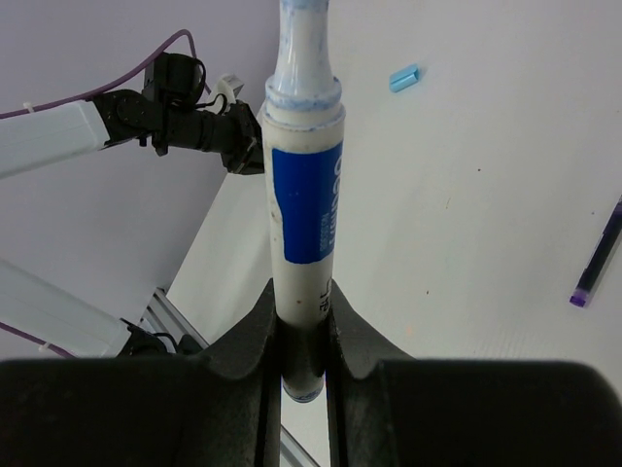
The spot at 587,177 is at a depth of 31.5 cm.
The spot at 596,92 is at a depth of 33.7 cm.
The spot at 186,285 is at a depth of 73.7 cm.
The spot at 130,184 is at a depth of 74.3 cm.
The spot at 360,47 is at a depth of 63.7 cm.
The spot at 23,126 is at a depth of 39.9 cm.
